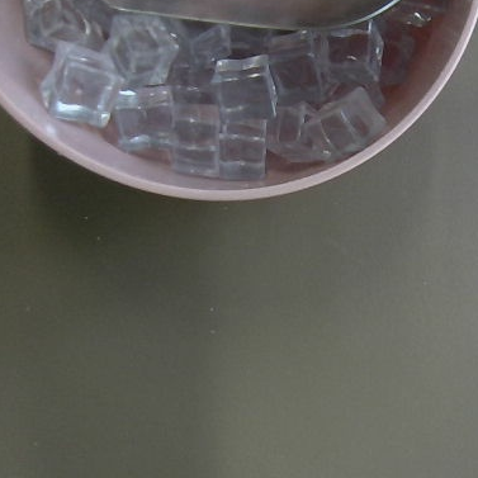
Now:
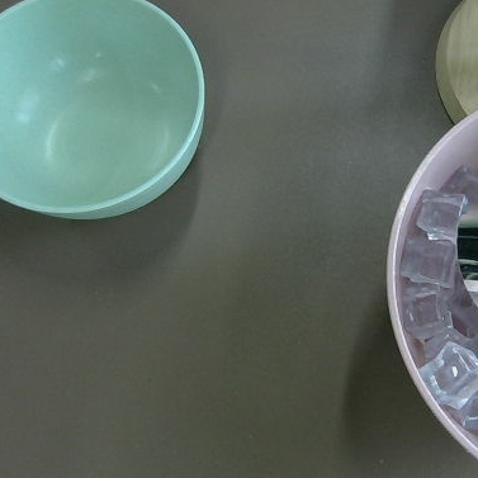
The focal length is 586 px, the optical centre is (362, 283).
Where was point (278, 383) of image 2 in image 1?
out of view
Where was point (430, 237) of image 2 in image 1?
out of view
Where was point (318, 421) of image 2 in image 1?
[8, 188]
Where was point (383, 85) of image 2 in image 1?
out of view
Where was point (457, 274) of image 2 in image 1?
out of view
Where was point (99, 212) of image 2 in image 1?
out of view
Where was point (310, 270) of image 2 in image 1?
out of view
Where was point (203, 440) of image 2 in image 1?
out of view
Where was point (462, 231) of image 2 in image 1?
out of view
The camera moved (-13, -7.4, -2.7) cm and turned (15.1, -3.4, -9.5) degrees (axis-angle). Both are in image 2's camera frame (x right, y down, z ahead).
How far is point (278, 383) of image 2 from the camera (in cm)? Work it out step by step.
Match in image 1: out of view, so can't triangulate
Estimated depth: about 33.8 cm
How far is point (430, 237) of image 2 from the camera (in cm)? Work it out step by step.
Match in image 1: out of view, so can't triangulate
Estimated depth: about 28.8 cm
